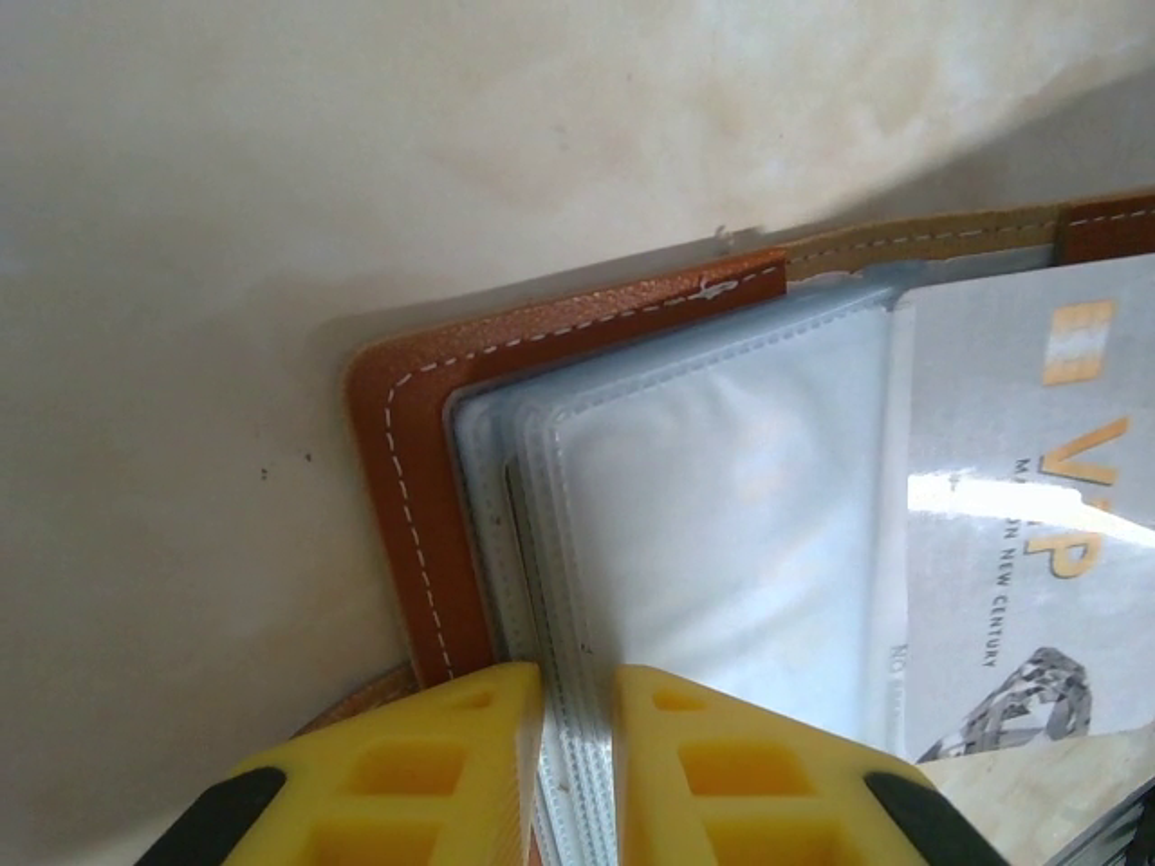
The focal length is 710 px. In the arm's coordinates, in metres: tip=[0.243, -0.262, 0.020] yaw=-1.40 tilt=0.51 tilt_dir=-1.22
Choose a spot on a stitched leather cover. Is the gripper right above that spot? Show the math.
Stitched leather cover: at (425, 469)
Spot straight below the gripper: (571, 698)
Offset right in the image ≈ -0.016 m
Offset up in the image ≈ 0.034 m
Image right, in the arm's axes = (cos(yaw), sin(yaw)) = (cos(-1.40), sin(-1.40)) = (0.170, -0.985)
Image up, in the arm's axes = (-sin(yaw), cos(yaw)) = (0.985, 0.170)
Move = offset right * image right + offset up * image up = -0.016 * (0.170, -0.985) + 0.034 * (0.985, 0.170) = (0.031, 0.022) m
Target = tip + move = (0.243, -0.262) + (0.031, 0.022) = (0.274, -0.240) m
Length of the move = sqrt(0.031^2 + 0.022^2) = 0.038 m
Lined up (within 0.02 m)? 0.038 >= 0.02, so no
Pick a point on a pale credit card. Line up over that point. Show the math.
Pale credit card: at (1047, 543)
Spot straight below the gripper: (571, 698)
Offset right in the image ≈ 0.077 m
Offset up in the image ≈ 0.010 m
Image right, in the arm's axes = (cos(yaw), sin(yaw)) = (cos(-1.40), sin(-1.40)) = (0.170, -0.985)
Image up, in the arm's axes = (-sin(yaw), cos(yaw)) = (0.985, 0.170)
Move = offset right * image right + offset up * image up = 0.077 * (0.170, -0.985) + 0.010 * (0.985, 0.170) = (0.023, -0.074) m
Target = tip + move = (0.243, -0.262) + (0.023, -0.074) = (0.266, -0.336) m
Length of the move = sqrt(0.023^2 + (-0.074)^2) = 0.077 m
Lined up before moving (within 0.02 m)? 0.077 >= 0.02, so no
